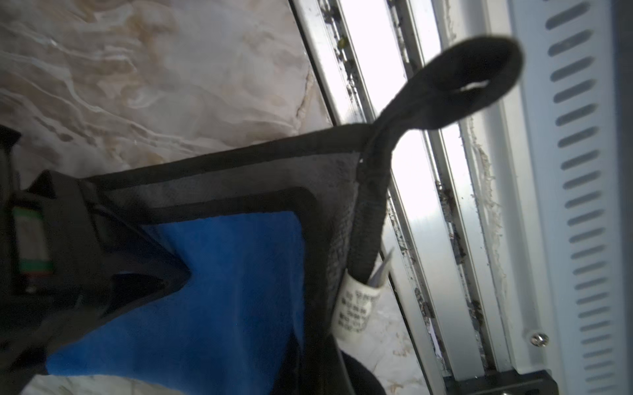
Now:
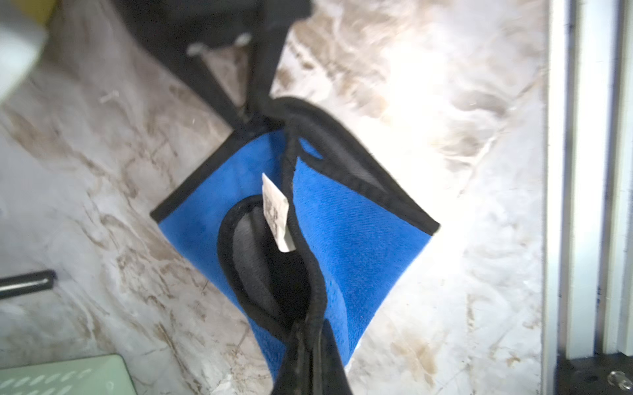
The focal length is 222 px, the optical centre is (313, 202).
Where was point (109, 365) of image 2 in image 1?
out of view
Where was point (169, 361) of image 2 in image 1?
out of view
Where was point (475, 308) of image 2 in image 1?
hidden
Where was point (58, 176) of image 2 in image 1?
out of view
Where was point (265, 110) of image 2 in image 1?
moved
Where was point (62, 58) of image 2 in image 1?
out of view
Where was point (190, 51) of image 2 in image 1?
moved
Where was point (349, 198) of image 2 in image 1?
hidden
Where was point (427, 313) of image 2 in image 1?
hidden
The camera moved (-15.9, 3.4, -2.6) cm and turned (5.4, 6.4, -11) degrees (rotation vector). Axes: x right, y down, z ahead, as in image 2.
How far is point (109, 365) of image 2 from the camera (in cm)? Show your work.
Match in image 1: out of view, so can't triangulate
Depth ≈ 19.0 cm
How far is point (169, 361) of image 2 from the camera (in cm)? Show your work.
Match in image 1: out of view, so can't triangulate
Depth ≈ 20.3 cm
